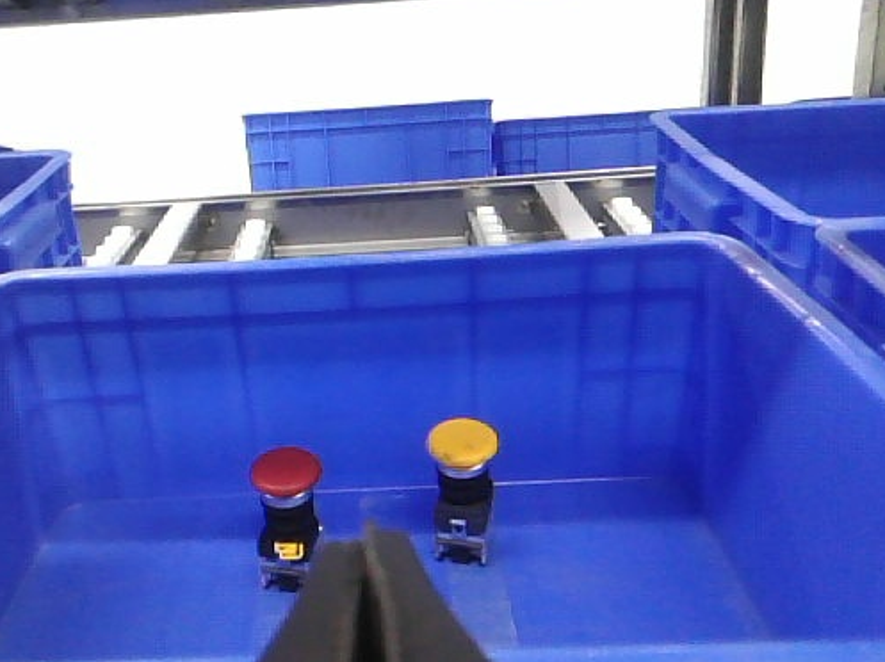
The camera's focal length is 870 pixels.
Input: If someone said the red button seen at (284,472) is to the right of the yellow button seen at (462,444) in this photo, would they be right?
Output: no
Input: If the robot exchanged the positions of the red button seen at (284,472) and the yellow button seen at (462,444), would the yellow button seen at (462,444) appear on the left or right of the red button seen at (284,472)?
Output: left
